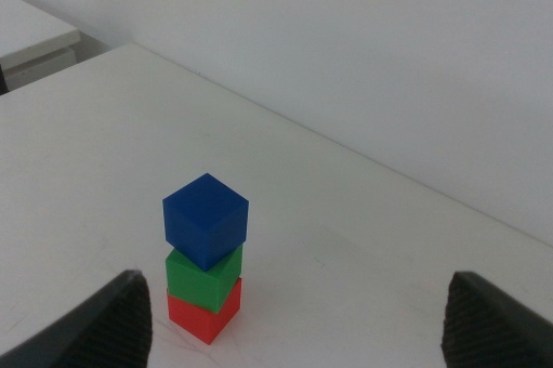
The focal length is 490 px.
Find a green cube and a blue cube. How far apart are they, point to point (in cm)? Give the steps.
Green cube: at (199, 287), depth ≈ 42.3 cm
Blue cube: at (206, 209), depth ≈ 39.1 cm
Gap in the image plane ≈ 7.0 cm
Depth gap = 42.3 − 39.1 = 3.2 cm
Straight-line distance = √(gap in the image plane² + depth gap²) = √(7.0² + 3.2²) = 7.7 cm
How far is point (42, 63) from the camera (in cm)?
89.8
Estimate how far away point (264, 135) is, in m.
0.70
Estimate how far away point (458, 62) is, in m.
0.55
